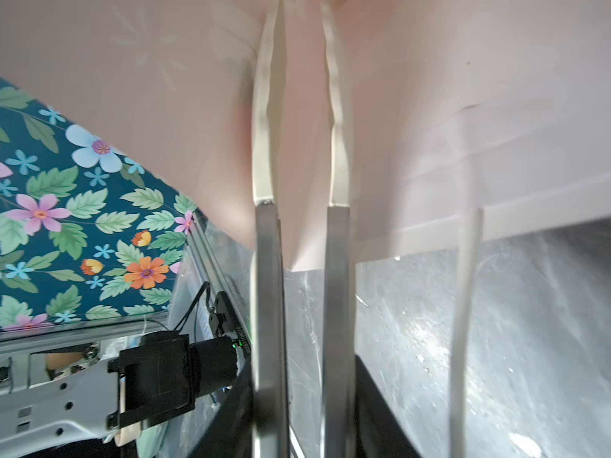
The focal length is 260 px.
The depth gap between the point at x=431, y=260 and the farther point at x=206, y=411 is 10.6 in.
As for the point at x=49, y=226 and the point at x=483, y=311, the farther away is the point at x=49, y=226.
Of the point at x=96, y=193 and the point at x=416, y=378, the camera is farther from the point at x=96, y=193.
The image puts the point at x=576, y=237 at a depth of 5.3 in.
